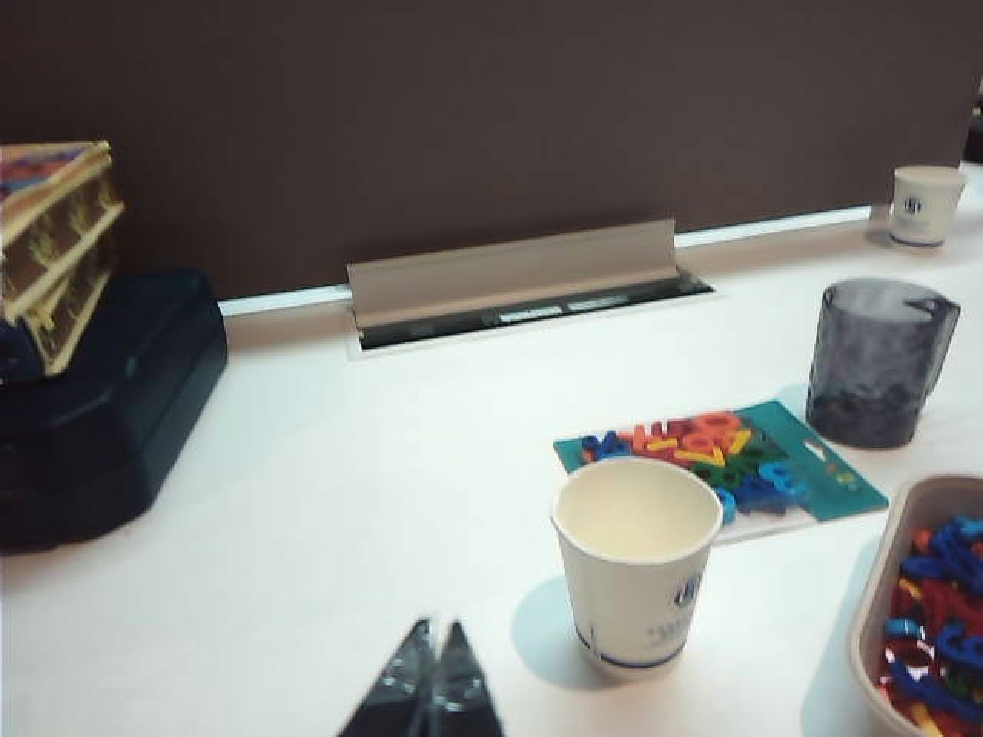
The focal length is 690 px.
the paper cup near <636, 521> from gripper fingertips - 26.5 centimeters
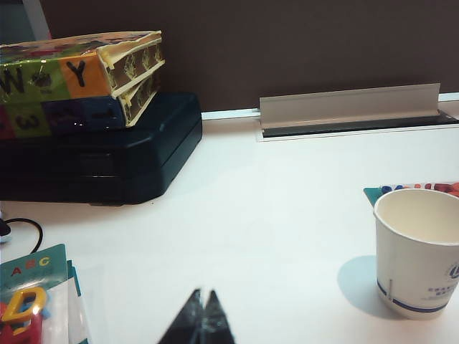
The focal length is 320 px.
the paper cup near <417, 218> from gripper fingertips - 24.2 centimeters
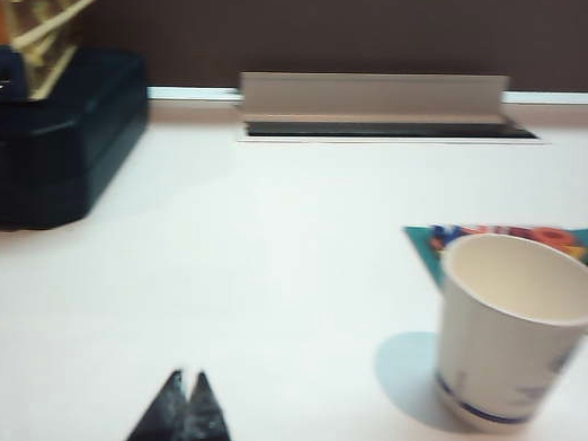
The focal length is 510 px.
the paper cup near <514, 292> from gripper fingertips - 25.2 centimeters
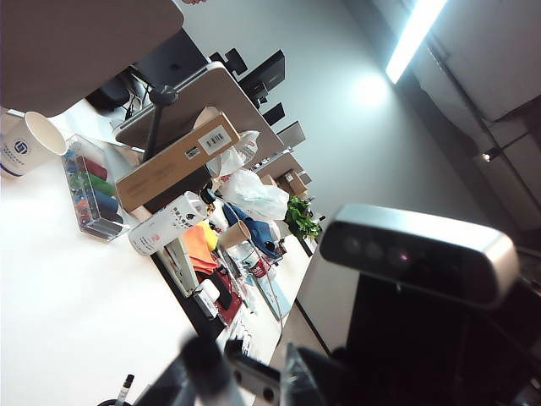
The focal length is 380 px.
the pen near <124, 389> from gripper fingertips - 36.2 centimeters
